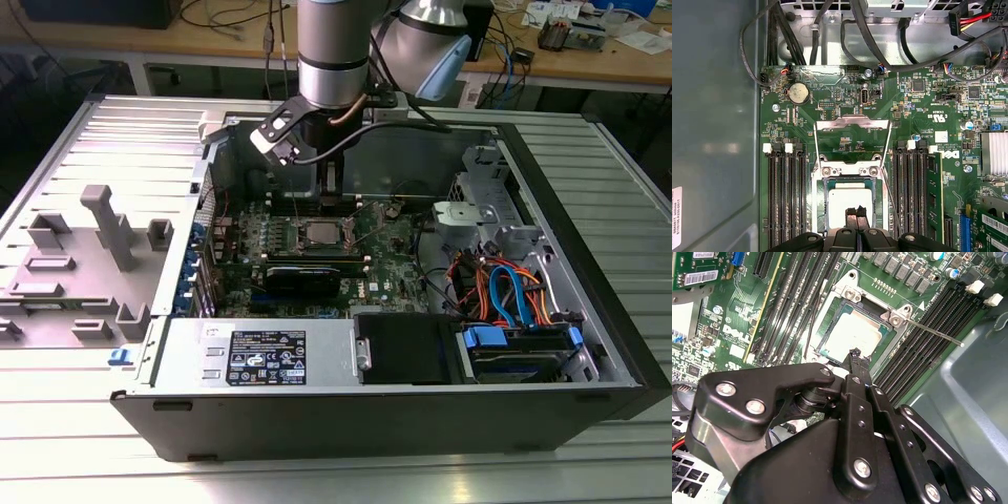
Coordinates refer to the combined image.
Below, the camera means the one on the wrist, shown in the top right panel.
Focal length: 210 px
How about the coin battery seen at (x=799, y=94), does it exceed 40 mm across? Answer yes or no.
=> No
